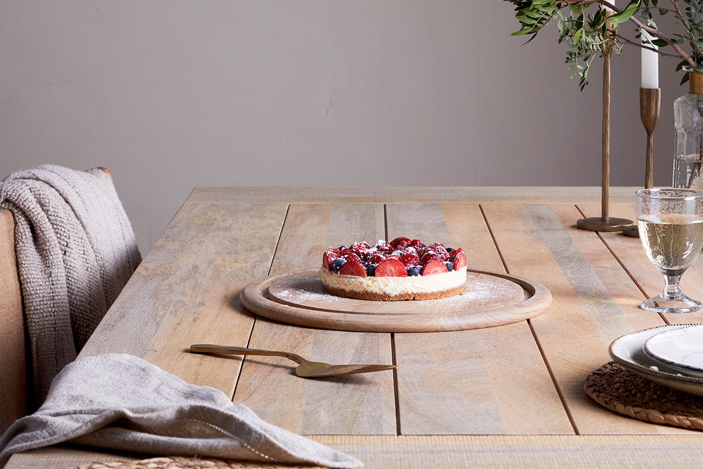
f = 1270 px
[request] Between the round wooden platter seen at (397, 316) and the white taper candle seen at (649, 63), what's closest to the camera?
(A) the white taper candle
(B) the round wooden platter
[reply] B
[request] Please tell me the depth of the cake server seen at (301, 362) as seen from the camera.
(A) 24.9ft
(B) 8.8ft
(C) 14.8ft
(D) 5.2ft
[reply] D
[request] the depth at the spot at pixel (79, 305)?
(A) 3.4ft
(B) 0.8ft
(C) 1.6ft
(D) 7.2ft
[reply] D
